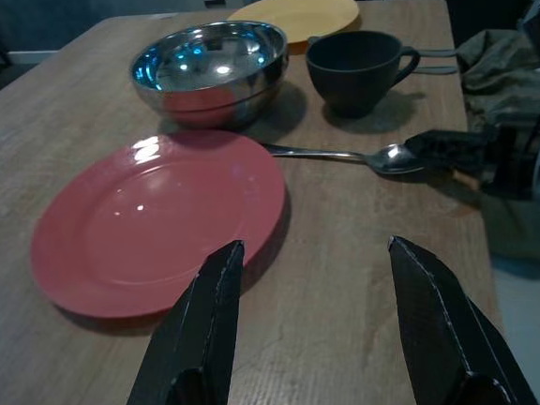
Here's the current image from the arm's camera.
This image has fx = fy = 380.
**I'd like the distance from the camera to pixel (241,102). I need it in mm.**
373

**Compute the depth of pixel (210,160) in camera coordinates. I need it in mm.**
366

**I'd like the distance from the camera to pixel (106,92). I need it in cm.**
53.3

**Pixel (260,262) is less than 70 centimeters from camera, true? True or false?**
true

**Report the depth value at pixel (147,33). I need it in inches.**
27.2

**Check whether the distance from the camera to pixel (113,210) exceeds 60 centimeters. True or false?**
false

